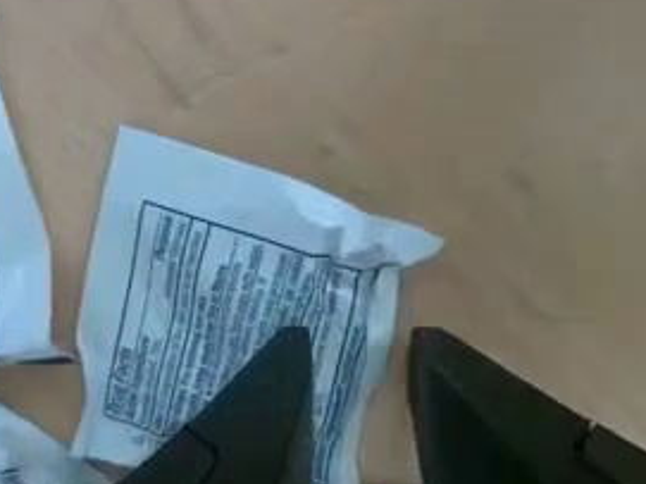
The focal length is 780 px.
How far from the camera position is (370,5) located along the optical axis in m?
0.107

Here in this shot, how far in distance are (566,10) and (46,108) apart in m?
0.073

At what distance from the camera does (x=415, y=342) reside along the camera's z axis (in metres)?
0.109

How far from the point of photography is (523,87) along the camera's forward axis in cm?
10.7

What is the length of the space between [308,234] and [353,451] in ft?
0.110

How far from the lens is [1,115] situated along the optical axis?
0.110m

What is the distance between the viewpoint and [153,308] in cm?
11.3

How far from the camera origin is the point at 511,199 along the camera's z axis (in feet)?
0.362

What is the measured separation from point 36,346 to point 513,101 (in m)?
0.078

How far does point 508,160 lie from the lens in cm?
10.9

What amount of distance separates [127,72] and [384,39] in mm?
36

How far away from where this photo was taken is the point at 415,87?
0.109 meters

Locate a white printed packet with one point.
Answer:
(227, 311)

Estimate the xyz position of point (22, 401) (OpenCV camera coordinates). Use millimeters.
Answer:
(-46, 25, 118)

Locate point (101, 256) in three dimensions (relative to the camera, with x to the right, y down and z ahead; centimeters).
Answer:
(-3.2, 0.2, 11.3)
